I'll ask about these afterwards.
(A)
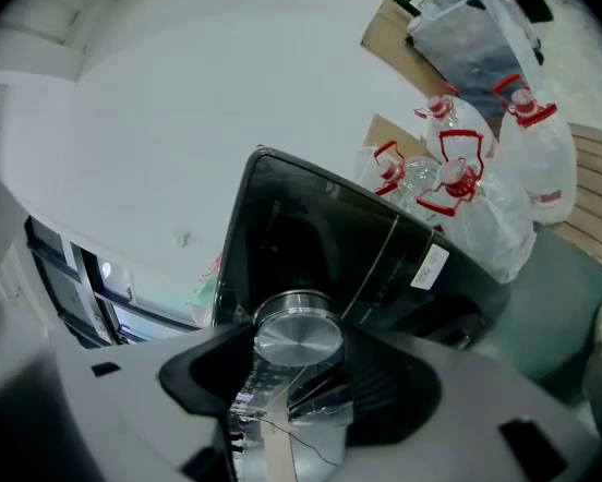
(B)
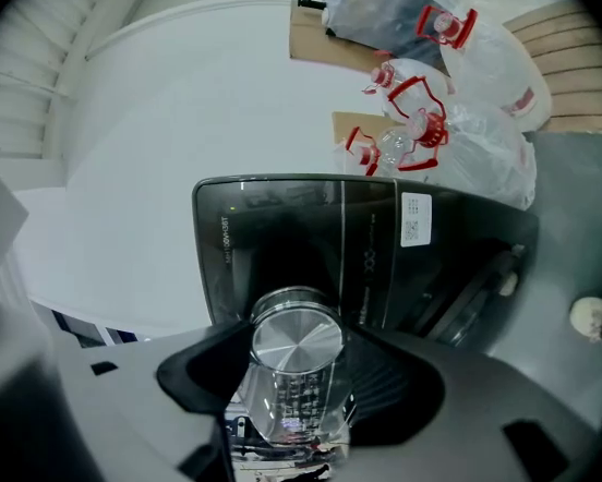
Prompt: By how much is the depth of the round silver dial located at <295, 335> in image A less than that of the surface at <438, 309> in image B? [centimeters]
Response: 3.5 centimeters

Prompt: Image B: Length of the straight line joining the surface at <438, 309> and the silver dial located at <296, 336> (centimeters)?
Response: About 14.2 centimeters

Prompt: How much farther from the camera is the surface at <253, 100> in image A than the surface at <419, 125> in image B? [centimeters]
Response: 36.7 centimeters

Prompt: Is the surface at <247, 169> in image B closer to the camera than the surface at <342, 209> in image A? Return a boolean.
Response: False

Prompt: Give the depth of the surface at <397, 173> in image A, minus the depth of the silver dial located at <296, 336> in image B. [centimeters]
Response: 36.8 centimeters

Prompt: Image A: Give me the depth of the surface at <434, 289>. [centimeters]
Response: About 12.4 centimeters

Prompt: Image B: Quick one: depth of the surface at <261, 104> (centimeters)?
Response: About 68.2 centimeters

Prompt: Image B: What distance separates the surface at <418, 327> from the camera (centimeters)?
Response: About 12.6 centimeters

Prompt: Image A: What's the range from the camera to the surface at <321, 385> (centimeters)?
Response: About 15.6 centimeters

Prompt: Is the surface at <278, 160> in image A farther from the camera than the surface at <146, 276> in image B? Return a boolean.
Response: False

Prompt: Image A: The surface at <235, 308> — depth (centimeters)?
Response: About 10.3 centimeters

